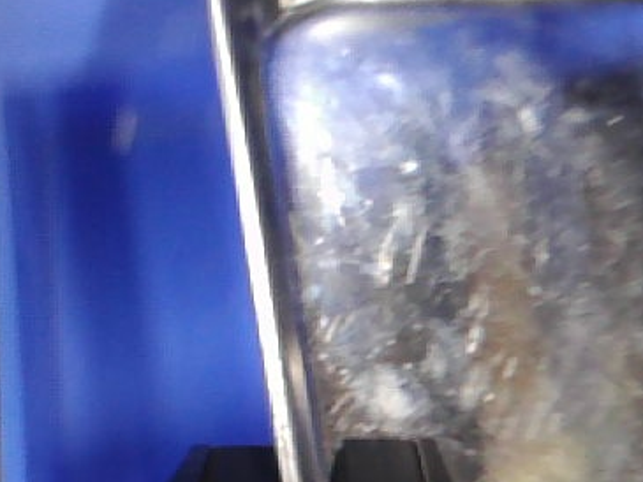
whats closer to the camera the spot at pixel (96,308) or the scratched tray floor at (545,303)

The scratched tray floor at (545,303)

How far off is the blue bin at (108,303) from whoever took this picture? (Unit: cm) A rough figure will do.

71cm

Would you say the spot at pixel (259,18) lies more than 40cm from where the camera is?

No

